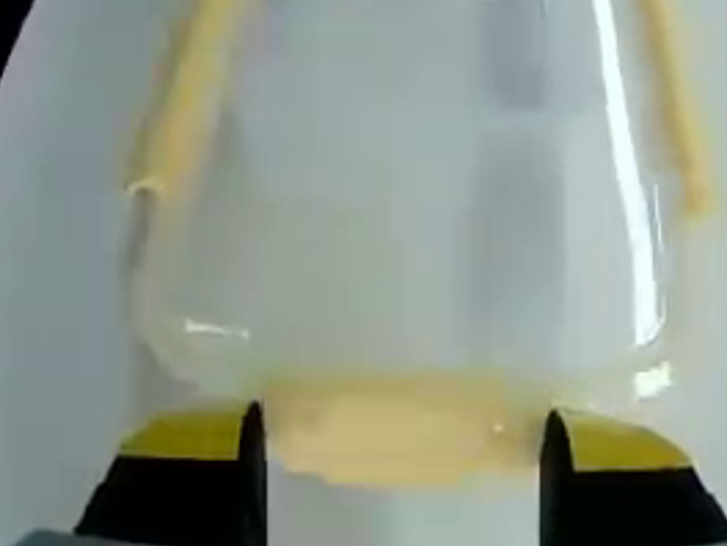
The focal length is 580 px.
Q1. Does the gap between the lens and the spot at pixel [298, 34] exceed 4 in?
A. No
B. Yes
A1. B.

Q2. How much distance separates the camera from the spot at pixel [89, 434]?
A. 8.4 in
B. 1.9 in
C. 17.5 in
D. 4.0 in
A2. A.

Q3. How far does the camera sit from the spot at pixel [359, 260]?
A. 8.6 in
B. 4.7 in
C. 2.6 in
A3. A.

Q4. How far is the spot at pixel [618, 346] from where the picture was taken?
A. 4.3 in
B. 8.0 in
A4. B.

